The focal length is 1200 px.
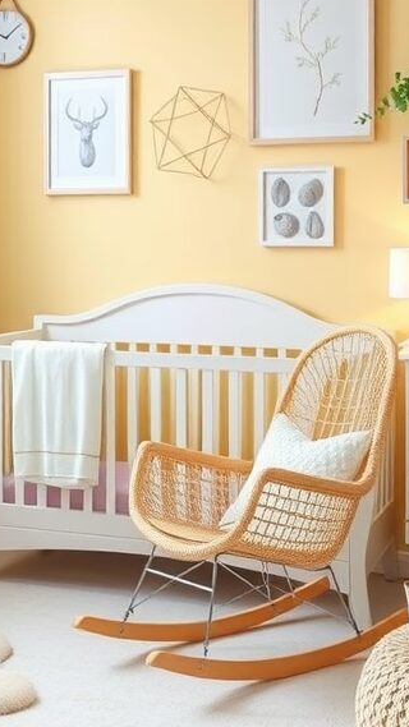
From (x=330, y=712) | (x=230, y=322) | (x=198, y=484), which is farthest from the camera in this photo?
(x=230, y=322)

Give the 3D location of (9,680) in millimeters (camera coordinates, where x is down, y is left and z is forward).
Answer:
(776, 478, 2946)

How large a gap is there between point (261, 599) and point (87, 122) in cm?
179

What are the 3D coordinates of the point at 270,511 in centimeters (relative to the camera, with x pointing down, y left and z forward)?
(38, -17, 309)

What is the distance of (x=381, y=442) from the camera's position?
3.24 meters

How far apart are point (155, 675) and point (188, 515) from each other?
53cm

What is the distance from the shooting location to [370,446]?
128 inches

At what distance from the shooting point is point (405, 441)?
379cm

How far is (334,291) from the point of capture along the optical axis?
4.01 meters

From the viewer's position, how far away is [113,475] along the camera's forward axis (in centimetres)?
375

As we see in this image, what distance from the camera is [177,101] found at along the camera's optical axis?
416 centimetres

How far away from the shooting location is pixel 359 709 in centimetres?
244

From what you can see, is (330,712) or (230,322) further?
(230,322)

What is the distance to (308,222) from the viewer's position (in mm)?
4018

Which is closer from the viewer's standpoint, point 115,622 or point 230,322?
point 115,622

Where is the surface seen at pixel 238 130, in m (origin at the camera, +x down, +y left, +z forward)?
(-0.79, -0.12, 4.08)

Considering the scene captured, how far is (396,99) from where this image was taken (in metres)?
3.69

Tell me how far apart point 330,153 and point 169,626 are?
1659mm

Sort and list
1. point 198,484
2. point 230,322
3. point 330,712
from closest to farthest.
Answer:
1. point 330,712
2. point 198,484
3. point 230,322

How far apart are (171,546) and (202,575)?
98 cm

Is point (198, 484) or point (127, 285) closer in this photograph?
point (198, 484)

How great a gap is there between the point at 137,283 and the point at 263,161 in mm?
633

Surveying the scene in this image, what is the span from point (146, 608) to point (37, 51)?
206 centimetres
